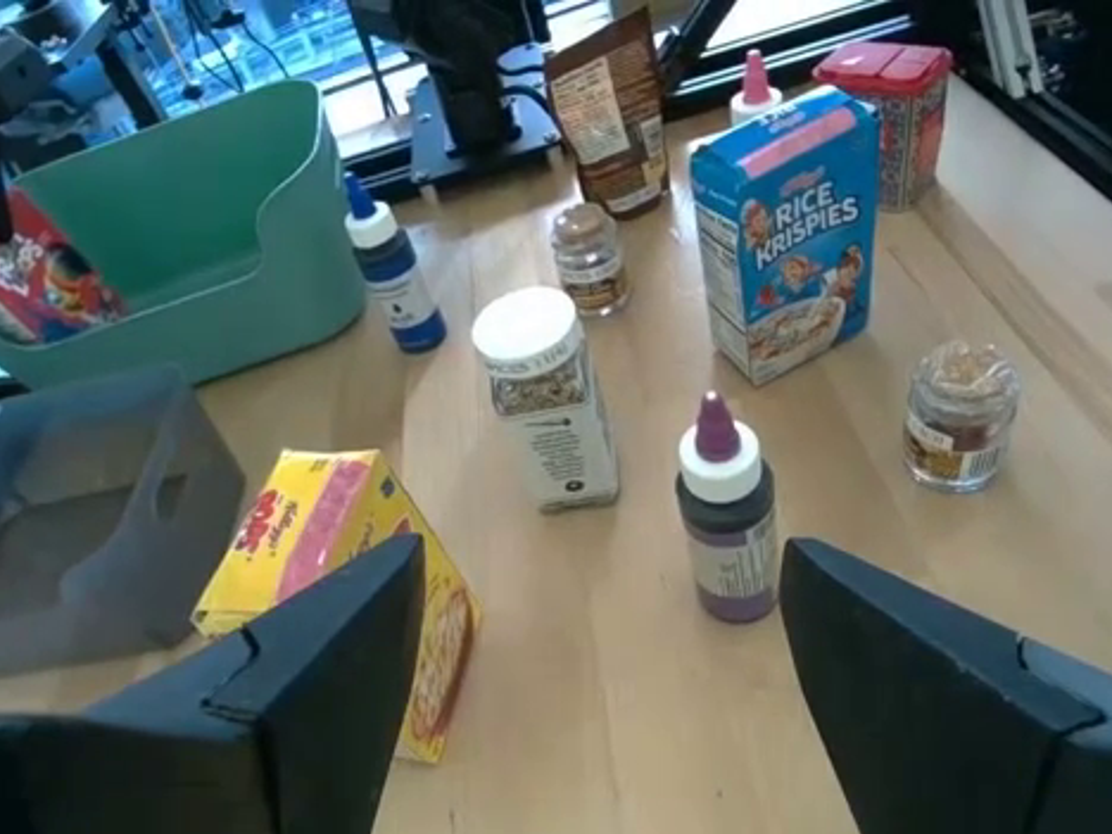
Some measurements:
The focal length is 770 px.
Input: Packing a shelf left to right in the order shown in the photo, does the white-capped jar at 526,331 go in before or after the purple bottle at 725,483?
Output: before
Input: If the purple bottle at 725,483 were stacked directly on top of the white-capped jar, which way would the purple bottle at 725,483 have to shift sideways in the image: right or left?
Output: left
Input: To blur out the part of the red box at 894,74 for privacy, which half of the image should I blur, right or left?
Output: right
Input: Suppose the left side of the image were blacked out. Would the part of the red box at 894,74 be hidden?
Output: no
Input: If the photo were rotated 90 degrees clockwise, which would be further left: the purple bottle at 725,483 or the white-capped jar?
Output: the purple bottle
